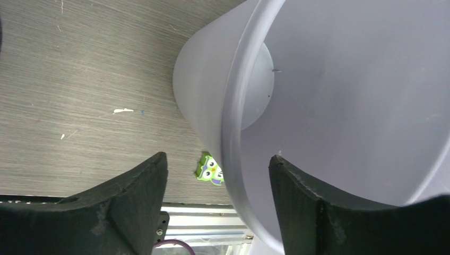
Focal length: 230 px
**Question:** Is the white container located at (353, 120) at a distance of less than 10 cm from the tips of the gripper fingers?
**Answer:** Nope.

